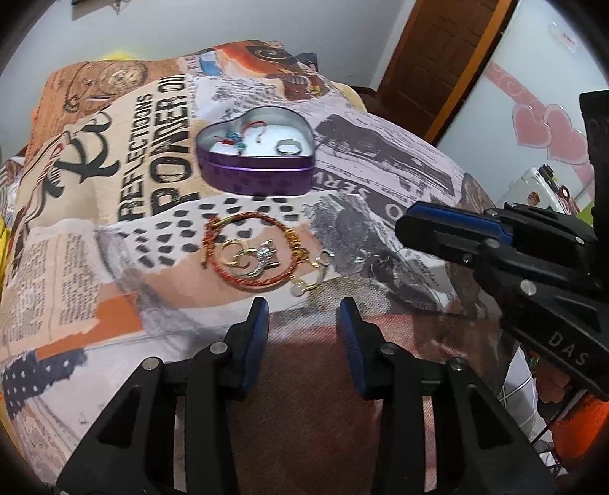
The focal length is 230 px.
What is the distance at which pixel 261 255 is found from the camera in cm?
14.7

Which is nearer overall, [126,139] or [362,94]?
[126,139]

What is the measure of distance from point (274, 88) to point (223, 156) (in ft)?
0.773

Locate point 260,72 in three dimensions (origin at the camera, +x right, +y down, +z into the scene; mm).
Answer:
(-109, -421, 450)

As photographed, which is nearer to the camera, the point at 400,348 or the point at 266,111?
the point at 400,348

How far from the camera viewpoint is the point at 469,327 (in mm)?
128

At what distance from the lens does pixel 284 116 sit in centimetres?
20.1

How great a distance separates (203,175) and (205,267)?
3.29 inches

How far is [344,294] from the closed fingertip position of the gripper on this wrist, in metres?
0.027

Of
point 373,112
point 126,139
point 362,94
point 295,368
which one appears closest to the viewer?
point 295,368

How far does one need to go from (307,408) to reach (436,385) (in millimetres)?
63

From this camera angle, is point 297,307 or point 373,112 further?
point 373,112

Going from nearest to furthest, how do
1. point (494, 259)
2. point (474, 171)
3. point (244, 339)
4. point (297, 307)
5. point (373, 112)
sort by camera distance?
point (494, 259), point (244, 339), point (297, 307), point (474, 171), point (373, 112)

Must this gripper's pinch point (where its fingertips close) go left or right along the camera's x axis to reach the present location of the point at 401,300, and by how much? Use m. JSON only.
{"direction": "right", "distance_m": 0.063}

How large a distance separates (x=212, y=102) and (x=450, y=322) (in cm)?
31.9

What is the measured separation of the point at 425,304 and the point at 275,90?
350 mm

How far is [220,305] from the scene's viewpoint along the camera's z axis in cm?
12.0

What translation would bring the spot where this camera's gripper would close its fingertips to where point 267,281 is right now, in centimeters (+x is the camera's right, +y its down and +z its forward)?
(-2.2, -1.4, 0.6)

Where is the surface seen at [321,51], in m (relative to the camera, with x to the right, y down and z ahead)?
(0.121, -1.431, 1.283)

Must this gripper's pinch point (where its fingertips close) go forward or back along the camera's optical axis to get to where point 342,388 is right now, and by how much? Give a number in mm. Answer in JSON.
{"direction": "back", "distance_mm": 27}

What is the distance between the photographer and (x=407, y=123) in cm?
168.0

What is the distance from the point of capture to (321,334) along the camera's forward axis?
12.3cm

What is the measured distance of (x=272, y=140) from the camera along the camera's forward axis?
0.185m

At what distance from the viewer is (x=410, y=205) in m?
0.186

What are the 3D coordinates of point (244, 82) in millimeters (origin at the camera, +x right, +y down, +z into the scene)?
(-95, -258, 295)

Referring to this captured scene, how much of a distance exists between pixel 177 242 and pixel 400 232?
134 mm

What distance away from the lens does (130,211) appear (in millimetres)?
141
